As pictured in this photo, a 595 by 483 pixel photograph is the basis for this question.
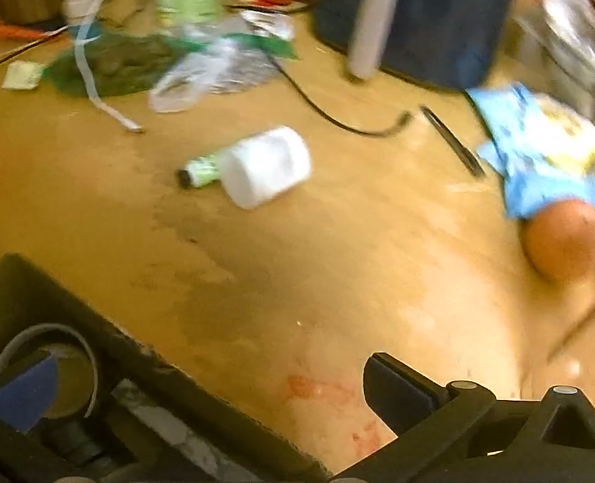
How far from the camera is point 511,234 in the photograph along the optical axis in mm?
424

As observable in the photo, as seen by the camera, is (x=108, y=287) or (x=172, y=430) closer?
(x=172, y=430)

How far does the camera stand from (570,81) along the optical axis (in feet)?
1.58

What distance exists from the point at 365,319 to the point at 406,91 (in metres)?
0.33

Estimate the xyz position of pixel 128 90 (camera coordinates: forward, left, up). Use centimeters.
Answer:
(47.8, 18.4, 17.0)

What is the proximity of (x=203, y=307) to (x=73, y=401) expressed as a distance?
0.380 feet

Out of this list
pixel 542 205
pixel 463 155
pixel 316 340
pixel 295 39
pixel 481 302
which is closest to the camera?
pixel 316 340

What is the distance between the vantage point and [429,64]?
533 millimetres

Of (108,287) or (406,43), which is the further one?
(406,43)

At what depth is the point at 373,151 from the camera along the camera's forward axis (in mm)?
469

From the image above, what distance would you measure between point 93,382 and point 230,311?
11.1cm

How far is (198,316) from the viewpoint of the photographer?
0.33 m

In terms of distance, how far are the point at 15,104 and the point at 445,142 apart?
49.6 centimetres

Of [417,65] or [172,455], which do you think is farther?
[417,65]

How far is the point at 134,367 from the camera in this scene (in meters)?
0.26

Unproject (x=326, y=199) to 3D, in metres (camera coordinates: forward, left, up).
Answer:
(0.419, -0.026, 0.037)

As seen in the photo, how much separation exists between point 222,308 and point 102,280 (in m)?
0.10

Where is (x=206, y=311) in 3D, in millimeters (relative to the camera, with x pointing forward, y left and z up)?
(333, 65, -51)

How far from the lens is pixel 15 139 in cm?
42.2

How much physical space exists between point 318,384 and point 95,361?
148mm

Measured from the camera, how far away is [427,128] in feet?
1.67

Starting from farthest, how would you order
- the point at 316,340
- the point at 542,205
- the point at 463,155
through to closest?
the point at 463,155 > the point at 542,205 > the point at 316,340

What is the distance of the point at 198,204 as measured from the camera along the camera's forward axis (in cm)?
39.6
